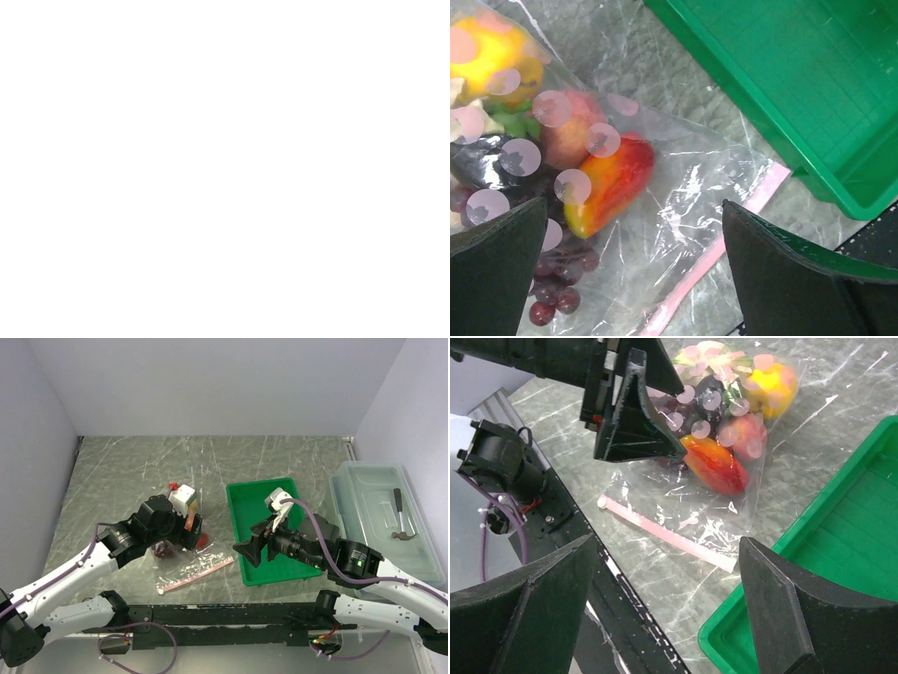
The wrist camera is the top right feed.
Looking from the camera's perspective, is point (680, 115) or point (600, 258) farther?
point (680, 115)

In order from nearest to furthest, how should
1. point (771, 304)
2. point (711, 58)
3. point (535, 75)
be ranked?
point (771, 304) < point (535, 75) < point (711, 58)

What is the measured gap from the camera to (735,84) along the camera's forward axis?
0.29m

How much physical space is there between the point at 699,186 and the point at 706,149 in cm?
4.0

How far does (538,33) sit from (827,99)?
1.064 feet

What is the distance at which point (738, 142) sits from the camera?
334 millimetres

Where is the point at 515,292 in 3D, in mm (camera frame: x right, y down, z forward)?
(-60, 47, 108)

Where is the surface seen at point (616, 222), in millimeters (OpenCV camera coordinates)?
(-58, 56, 304)

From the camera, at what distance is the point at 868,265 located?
3.09 inches

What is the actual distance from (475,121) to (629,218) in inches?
6.58

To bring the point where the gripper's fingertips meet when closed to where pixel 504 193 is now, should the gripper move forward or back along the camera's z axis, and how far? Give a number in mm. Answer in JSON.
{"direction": "forward", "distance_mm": 49}

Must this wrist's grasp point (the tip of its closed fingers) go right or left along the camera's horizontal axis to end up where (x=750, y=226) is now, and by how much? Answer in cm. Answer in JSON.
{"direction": "right", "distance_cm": 4.7}

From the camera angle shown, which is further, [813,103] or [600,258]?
[813,103]

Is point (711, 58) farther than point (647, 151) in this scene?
Yes

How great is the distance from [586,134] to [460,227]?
0.11 meters

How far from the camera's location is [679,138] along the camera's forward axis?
0.32 m

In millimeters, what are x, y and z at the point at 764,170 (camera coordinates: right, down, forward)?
(80, 3, 279)

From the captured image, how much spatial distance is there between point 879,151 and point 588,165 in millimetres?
315

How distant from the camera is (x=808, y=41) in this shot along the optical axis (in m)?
0.36

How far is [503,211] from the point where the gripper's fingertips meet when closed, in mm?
108

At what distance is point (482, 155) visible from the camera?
0.19m

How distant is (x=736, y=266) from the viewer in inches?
5.04

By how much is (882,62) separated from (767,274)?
1.260ft

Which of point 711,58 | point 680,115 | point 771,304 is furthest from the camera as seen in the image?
point 680,115

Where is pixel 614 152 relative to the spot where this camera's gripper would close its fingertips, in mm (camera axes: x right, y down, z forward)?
(-26, -30, 83)

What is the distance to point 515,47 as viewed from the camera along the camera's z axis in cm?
21.5

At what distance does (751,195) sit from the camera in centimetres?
28.6
